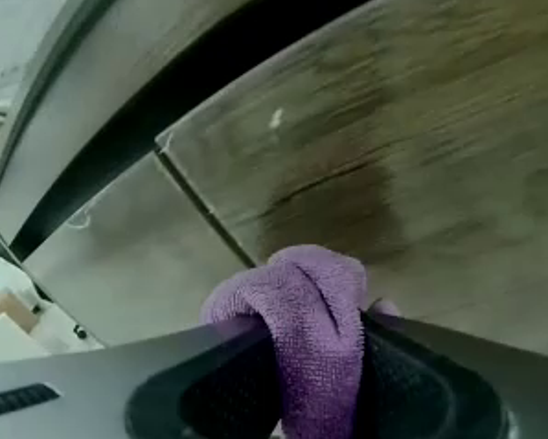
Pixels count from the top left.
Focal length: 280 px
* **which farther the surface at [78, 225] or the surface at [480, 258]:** the surface at [78, 225]
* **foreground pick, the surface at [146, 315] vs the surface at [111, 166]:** the surface at [111, 166]
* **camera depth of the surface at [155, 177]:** 17.2 cm
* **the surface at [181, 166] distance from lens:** 16.1 cm
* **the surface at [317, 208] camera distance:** 15.2 cm
